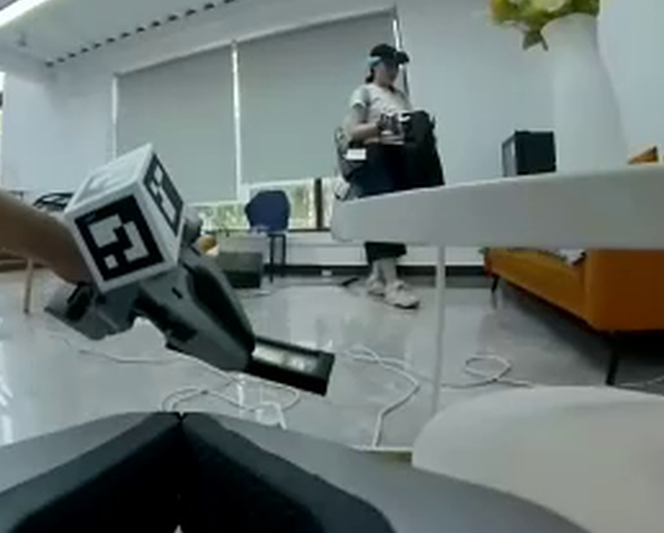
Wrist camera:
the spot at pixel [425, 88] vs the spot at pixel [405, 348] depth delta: 2.00 m
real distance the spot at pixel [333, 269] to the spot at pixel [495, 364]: 2.47 m
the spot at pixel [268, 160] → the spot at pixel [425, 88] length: 1.64 m
